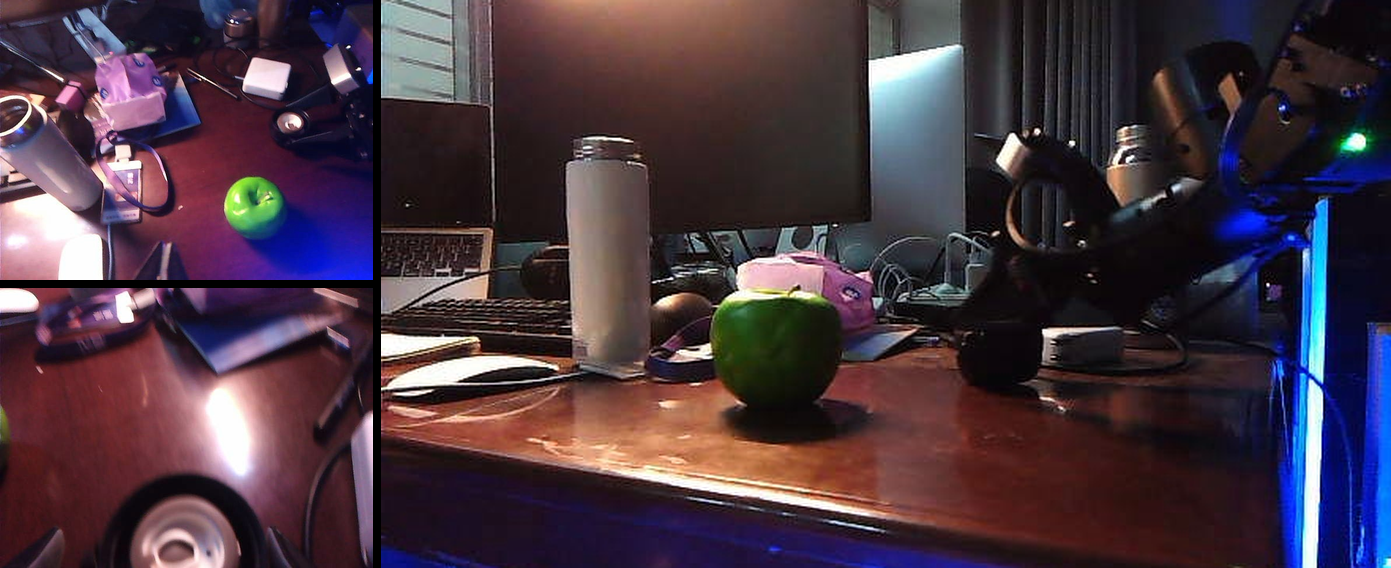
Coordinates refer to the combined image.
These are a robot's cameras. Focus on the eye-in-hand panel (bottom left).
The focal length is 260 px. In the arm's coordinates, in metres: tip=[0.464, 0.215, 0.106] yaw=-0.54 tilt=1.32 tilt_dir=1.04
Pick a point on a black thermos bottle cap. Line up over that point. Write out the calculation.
Black thermos bottle cap: pixel (182, 523)
Going straight down, the gripper lands at: (167, 539)
Offset right in the picture ≈ 0.006 m
Offset up in the picture ≈ 0.006 m
Picture right, in the arm's axes = (cos(yaw), sin(yaw)) = (cos(-0.54), sin(-0.54)) = (0.858, -0.514)
Picture up, in the arm's axes = (-sin(yaw), cos(yaw)) = (0.514, 0.858)
Move = offset right · picture right + offset up · picture up = 0.006 · (0.858, -0.514) + 0.006 · (0.514, 0.858) = (0.008, 0.002) m
Target = tip + move = (0.464, 0.215) + (0.008, 0.002) = (0.472, 0.217) m
Distance to move = √(0.008² + 0.002²) = 0.008 m
Lined up before the move (within 0.02 m)? 0.008 < 0.02, so yes
